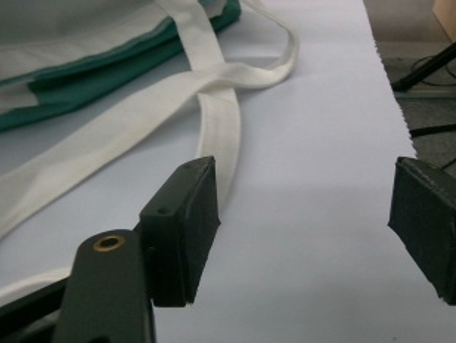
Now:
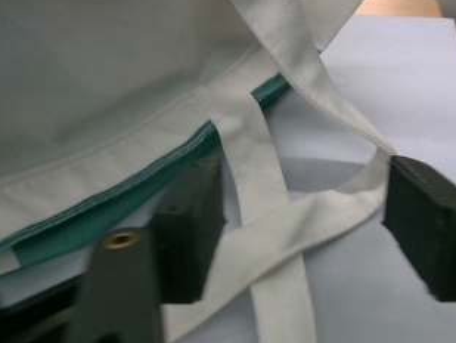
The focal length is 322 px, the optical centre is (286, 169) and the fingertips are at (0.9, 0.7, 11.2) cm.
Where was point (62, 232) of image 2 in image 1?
[71, 86]
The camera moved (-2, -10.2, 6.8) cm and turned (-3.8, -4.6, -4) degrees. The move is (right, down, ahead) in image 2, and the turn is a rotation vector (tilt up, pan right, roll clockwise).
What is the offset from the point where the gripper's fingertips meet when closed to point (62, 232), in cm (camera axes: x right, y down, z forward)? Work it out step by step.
In image 1: (71, 86)
Lens distortion: small
With the camera's turn undone = (71, 86) rotated by (3.8, 4.6, 4) degrees = (109, 54)
Disparity in y = 54 − 232 = -178 px
Pixels from centre = 54 − 169 = -115 px
Depth = (focal length × move down − pixels from centre × move ahead) ÷ disparity = (322 × (-10.2) − (-115) × 6.8) ÷ (-178) = (-3284.4 − (-782)) ÷ (-178) = -2502.4 ÷ (-178) = 14.1 cm
Right of the camera ≈ -10.0 cm
Down from the camera ≈ 2.8 cm
Offset = (right, down, depth) − fingertips = (-10.0, 2.8, 14.1) − (0.9, 0.7, 11.2) = (-10.9, 2.1, 2.9) cm
Is that point where the fingertips would close? no
